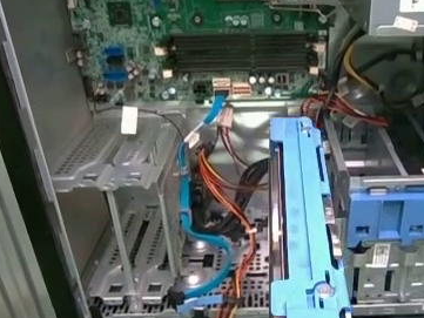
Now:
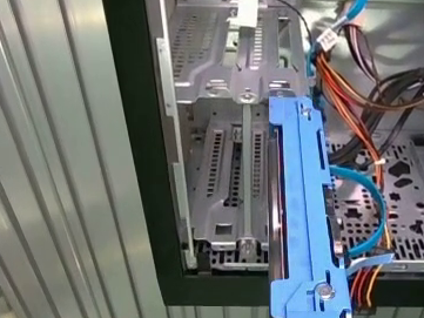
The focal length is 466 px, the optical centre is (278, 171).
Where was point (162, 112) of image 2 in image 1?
[44, 199]
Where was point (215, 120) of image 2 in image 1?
[133, 203]
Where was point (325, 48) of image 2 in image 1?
[191, 146]
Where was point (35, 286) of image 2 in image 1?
out of view
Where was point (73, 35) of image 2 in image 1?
hidden
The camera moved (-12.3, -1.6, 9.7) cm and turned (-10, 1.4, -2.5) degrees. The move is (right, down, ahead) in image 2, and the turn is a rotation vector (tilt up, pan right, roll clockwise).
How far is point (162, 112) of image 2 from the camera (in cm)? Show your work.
In image 1: (44, 199)
Lens distortion: small
Without the rotation = (44, 199) rotated by (10, -1.4, 2.5) degrees = (29, 107)
Shift in x = 29 - 162 = -133 px
Pixels from centre = 29 - 278 = -249 px
Depth = (focal length * move right - pixels from centre * move ahead) / shift = (466 * (-12.3) - (-249) * 9.7) / (-133) = (-5731.8 - (-2415.3)) / (-133) = -3316.5 / (-133) = 24.9 cm
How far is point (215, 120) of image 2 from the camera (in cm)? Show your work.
In image 1: (133, 203)
Lens distortion: small
Without the rotation = (133, 203) rotated by (10, -1.4, 2.5) degrees = (120, 115)
Shift in x = 120 - 215 = -95 px
Pixels from centre = 120 - 278 = -158 px
Depth = (focal length * move right - pixels from centre * move ahead) / shift = (466 * (-12.3) - (-158) * 9.7) / (-95) = (-5731.8 - (-1532.6)) / (-95) = -4199.2 / (-95) = 44.2 cm
